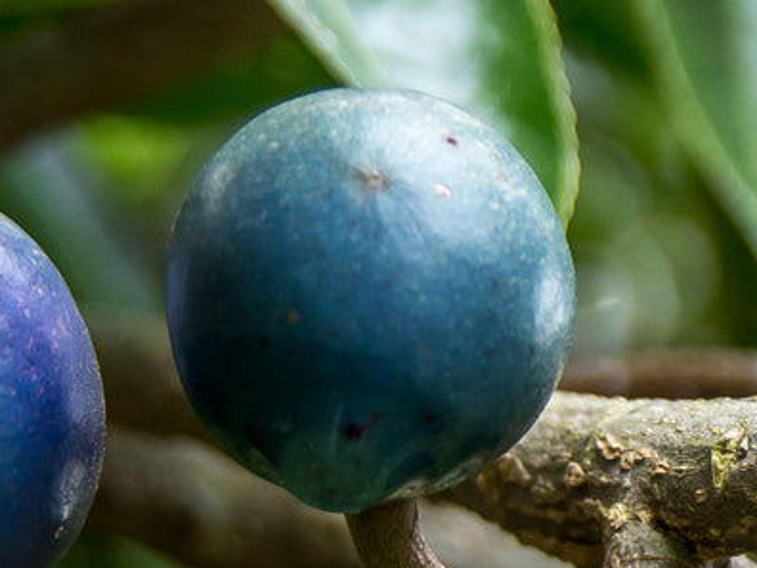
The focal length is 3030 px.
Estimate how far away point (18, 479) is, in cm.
10.4
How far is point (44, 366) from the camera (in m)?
0.105
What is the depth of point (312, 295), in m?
0.103
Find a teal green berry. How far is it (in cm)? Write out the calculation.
Position in the image: (367, 297)
Edge pixels: (364, 507), (367, 90)
Size in pixels = √((367 - 364)² + (507 - 90)²) = 417 px
True size ≈ 1.4 cm
Depth = focal length · true size / size in pixels = 3030 · 1.4 / 417 = 10.2 cm
